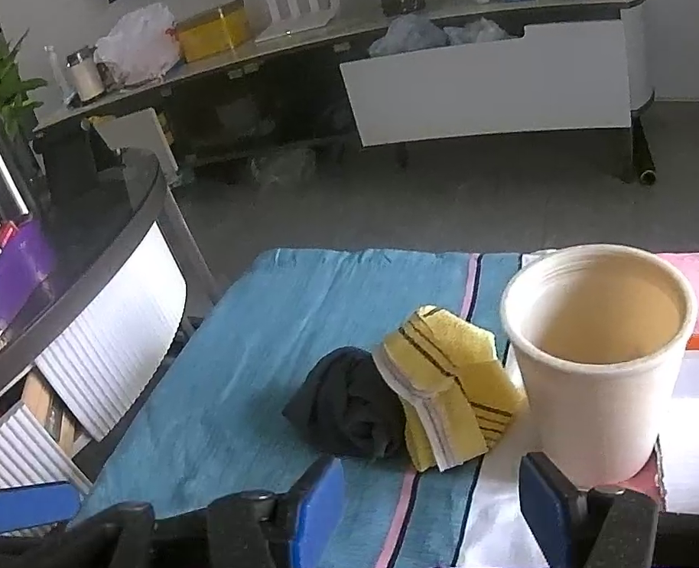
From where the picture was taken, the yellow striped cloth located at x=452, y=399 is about 10.0 inches away.
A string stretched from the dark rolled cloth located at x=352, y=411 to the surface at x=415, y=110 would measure 33.9 inches.
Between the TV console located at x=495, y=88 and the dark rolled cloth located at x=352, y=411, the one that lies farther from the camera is the TV console.
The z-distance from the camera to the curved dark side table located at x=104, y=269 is 20.4 inches.
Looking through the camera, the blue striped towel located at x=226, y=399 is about 14.4 inches away.
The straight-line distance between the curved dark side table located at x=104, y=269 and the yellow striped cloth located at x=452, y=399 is 15.5 inches.
